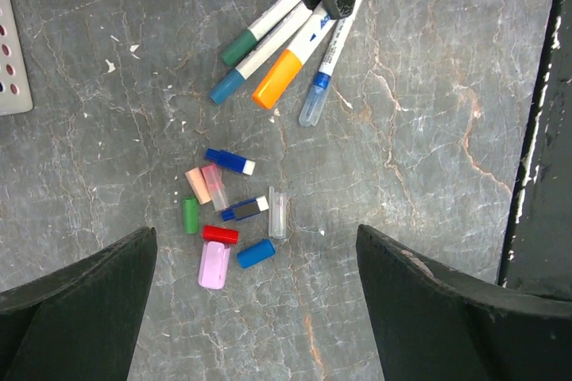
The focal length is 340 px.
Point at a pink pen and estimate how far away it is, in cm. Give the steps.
Pixel: (213, 270)
Endpoints: (210, 288), (217, 242)
Apparent span = sqrt((217 - 210)**2 + (288 - 242)**2) = 47 px
True span ~ 4.0 cm
Depth = focal length * true span / apparent span = 340 * 4.0 / 47 = 28.9 cm
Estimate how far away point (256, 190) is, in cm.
29.7
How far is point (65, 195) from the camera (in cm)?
30.2
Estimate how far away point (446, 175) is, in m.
0.291
